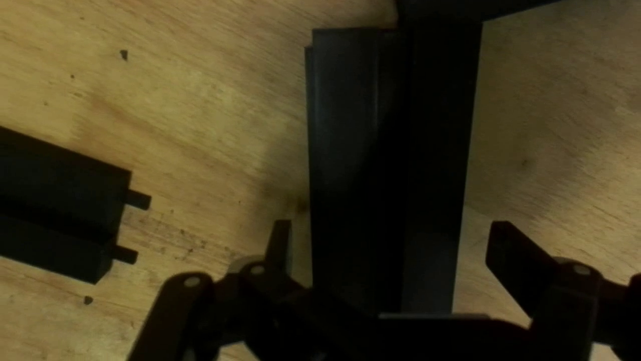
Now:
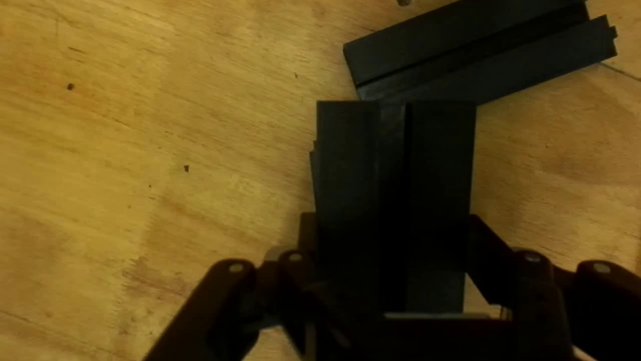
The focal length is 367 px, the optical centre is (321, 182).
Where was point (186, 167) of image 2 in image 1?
[124, 53]
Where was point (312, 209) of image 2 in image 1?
[303, 131]
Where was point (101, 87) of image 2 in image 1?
out of view
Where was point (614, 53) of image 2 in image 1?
out of view
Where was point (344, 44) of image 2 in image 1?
out of view
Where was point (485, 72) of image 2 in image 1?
out of view
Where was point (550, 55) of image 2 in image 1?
out of view
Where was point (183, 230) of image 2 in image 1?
[124, 144]
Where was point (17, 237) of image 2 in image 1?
out of view
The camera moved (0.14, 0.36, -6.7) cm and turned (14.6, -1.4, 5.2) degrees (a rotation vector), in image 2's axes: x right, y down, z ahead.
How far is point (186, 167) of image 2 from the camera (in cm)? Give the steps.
Same point in image 1: (124, 53)
Lens distortion: small
With the camera's turn undone = (124, 53) rotated by (-14.6, 1.4, -5.2) degrees = (138, 169)
Disparity in x = 138 − 186 = -48 px
Pixels from centre = 138 − 321 = -183 px
Depth = (focal length × move right − pixels from centre × move ahead) / disparity = (367 × 0.14 − (-183) × (-6.7)) / (-48) = (51.38 − 1226.1) / (-48) = -1174.72 / (-48) = 24.5 cm
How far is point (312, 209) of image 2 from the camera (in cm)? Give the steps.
Same point in image 1: (303, 131)
Lens distortion: small
With the camera's turn undone = (303, 131) rotated by (-14.6, 1.4, -5.2) degrees = (312, 226)
Disparity in y = 226 − 209 = 17 px
Pixels from centre = 226 − 182 = 44 px
Depth = (focal length × move down − pixels from centre × move ahead) / disparity = (367 × 0.36 − 44 × (-6.7)) / 17 = (132.12 − (-294.8)) / 17 = 426.92 / 17 = 25.1 cm
